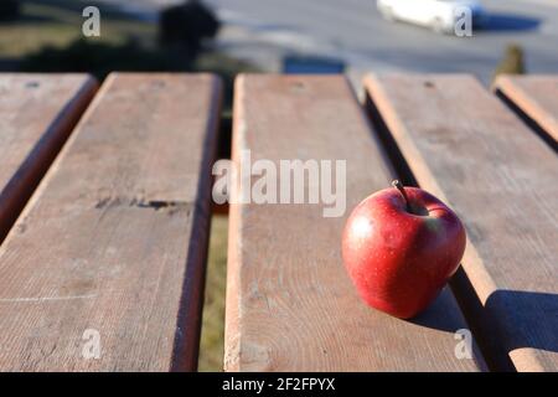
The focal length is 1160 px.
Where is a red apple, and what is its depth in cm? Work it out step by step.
Pixel: (402, 248)
Opposite edges: (388, 313), (416, 187)
Size in pixels = √((416 − 388)² + (313 − 187)²) = 129 px
Physical size ≈ 7.5 cm
Distance = focal length × physical size / size in pixels = 1160 × 7.5 / 129 = 67.4 cm
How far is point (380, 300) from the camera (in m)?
0.683
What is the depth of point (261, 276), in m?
0.717
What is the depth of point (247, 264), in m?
0.728
